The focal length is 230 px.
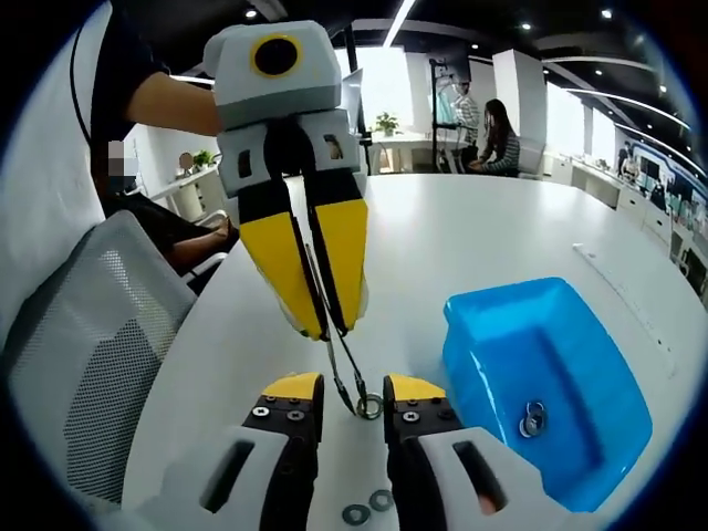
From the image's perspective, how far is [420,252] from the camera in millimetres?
285

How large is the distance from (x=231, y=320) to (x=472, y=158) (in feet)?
7.853

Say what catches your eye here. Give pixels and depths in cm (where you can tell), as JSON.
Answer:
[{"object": "small steel washer", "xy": [367, 408], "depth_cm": 13.6}, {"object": "mesh office chair", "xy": [101, 366]}]

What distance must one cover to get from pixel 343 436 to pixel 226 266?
0.920 feet

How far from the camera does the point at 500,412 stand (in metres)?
0.079

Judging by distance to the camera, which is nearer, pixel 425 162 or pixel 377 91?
pixel 425 162

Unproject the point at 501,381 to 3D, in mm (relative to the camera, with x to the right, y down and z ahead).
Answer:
(107, 81, 132)

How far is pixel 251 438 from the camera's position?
0.166 feet

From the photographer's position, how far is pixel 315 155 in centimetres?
10.4

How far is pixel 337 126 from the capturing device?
11.6cm

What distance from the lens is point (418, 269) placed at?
0.256 meters

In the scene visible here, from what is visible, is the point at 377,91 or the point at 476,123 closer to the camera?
the point at 476,123

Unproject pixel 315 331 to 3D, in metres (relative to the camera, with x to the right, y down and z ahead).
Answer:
(-0.013, 0.020, 0.073)

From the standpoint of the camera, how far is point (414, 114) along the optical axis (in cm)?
323.8

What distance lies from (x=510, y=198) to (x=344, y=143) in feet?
1.678

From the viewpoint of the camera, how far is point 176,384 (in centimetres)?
14.6

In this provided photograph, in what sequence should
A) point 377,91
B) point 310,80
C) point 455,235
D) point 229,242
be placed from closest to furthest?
point 310,80 < point 455,235 < point 229,242 < point 377,91

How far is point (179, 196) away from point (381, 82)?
11.711ft
